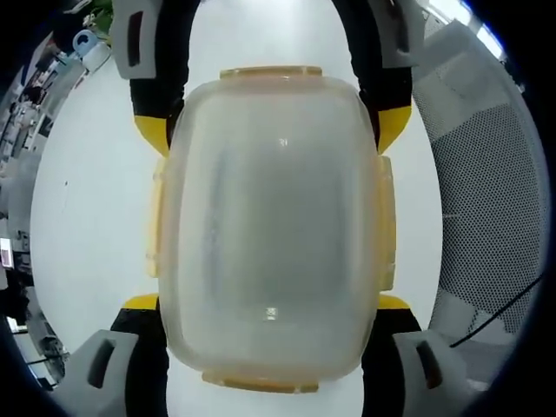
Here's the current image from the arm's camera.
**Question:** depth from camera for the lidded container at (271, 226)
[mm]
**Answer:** 70mm

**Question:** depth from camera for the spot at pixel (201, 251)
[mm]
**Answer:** 70mm

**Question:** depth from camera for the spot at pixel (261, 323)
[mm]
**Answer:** 63mm

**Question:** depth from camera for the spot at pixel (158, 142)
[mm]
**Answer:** 84mm

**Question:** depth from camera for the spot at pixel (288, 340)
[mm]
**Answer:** 61mm

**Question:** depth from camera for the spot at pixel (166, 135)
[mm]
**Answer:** 82mm

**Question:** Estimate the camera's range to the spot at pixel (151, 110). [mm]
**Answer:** 65mm

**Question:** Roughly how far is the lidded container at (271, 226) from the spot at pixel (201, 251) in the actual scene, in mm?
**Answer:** 30mm

